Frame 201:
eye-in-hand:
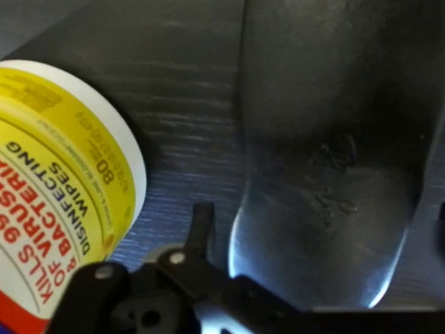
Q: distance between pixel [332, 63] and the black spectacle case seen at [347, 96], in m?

0.012 m.

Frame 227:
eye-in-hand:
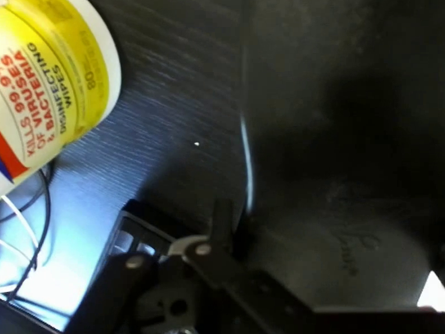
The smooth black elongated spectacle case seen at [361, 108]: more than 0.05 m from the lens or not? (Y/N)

Y.

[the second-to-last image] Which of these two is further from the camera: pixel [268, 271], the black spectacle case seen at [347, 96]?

Pixel [268, 271].

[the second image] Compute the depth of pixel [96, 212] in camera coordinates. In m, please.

0.359 m.

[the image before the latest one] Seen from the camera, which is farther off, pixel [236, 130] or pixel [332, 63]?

Pixel [236, 130].

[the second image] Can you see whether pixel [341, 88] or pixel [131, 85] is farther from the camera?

Pixel [131, 85].

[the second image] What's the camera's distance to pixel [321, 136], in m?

0.121 m.

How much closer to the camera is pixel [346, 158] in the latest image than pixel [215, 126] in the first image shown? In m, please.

0.075 m.

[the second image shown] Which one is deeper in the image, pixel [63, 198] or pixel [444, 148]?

Pixel [63, 198].

